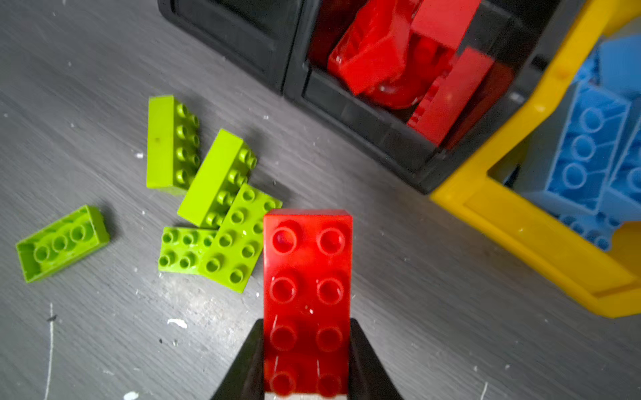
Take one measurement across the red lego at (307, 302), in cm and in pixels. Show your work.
Physical size: about 3.0 cm
Edge pixels: (264, 301), (349, 304)
Apparent size = sqrt((349 - 264)^2 + (304 - 301)^2) = 85 px
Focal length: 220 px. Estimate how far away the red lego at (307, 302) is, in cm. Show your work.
Distance from the camera = focal length * physical size / apparent size = 220 * 3.0 / 85 = 7.8 cm
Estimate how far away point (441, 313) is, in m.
0.16
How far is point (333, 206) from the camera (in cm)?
17.9
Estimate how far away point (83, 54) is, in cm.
21.2
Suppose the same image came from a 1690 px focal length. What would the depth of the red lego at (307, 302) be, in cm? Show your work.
Distance from the camera = focal length * physical size / apparent size = 1690 * 3.0 / 85 = 59.6 cm
